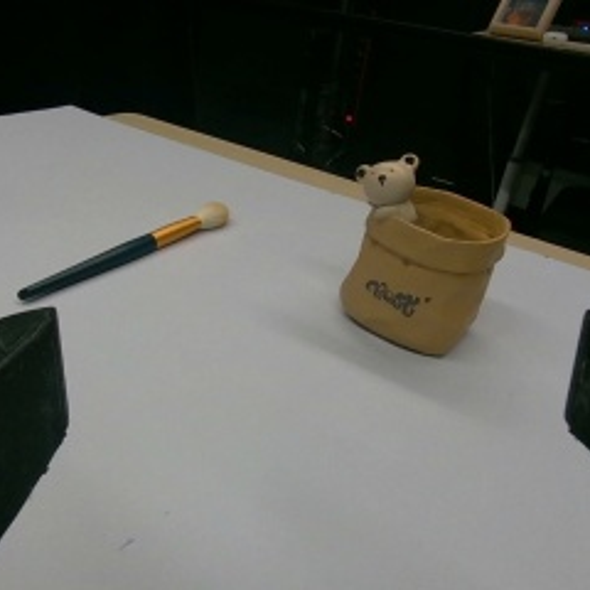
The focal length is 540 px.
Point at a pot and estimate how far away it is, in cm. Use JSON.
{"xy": [424, 283], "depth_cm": 29.0}
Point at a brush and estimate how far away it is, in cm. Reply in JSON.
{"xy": [119, 251], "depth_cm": 36.5}
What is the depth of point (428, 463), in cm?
24.5
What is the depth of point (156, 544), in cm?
20.0
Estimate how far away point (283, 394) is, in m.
0.276
